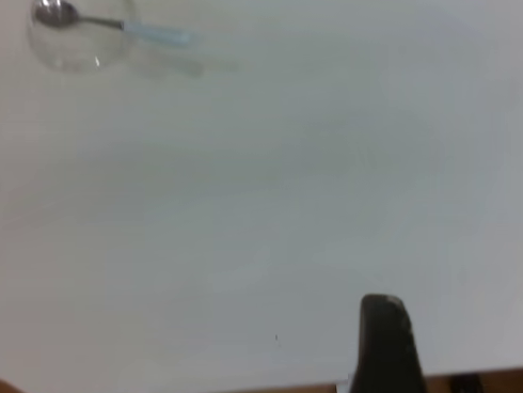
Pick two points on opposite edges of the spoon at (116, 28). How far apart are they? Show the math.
Actual size ≈ 13.0 cm
Opposite edges: (32, 6), (182, 46)
Size in pixels = √((182 − 32)² + (46 − 6)²) = 155 px
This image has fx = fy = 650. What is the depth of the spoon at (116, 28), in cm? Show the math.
Distance from the camera = focal length × actual size ÷ size in pixels = 650 × 13.0 ÷ 155 = 54.5 cm
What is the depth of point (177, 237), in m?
0.47
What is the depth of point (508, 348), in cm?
43.8
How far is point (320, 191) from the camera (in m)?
0.48
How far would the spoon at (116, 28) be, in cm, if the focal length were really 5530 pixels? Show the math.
Distance from the camera = focal length × actual size ÷ size in pixels = 5530 × 13.0 ÷ 155 = 463.8 cm
